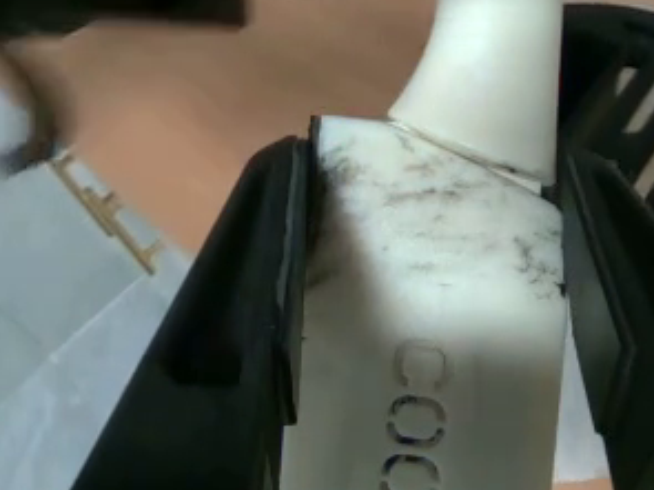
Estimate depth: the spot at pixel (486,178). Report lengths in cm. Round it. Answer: 12 cm
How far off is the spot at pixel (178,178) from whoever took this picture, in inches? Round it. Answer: 23 in
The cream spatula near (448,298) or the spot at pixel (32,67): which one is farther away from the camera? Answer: The spot at pixel (32,67)
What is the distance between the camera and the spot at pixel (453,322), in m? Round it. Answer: 0.12 m
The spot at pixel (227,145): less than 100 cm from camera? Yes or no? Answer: Yes
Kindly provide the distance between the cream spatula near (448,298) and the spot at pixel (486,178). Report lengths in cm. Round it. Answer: 2 cm
